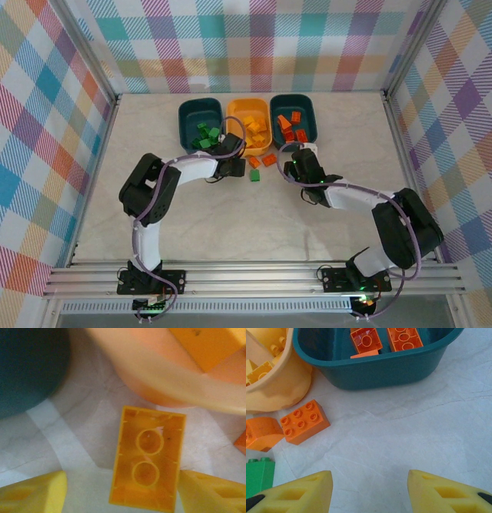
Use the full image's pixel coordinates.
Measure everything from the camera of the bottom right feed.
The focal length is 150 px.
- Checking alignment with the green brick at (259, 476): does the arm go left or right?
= left
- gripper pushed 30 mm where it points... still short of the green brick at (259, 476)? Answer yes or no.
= Yes
